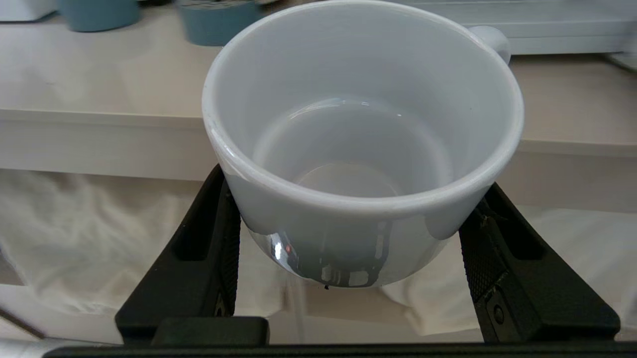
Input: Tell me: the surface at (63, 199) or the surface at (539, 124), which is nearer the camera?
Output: the surface at (539, 124)
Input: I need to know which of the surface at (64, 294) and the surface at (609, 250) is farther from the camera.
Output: the surface at (64, 294)
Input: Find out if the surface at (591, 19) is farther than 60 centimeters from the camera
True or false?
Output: false
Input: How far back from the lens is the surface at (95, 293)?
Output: about 71.1 centimeters
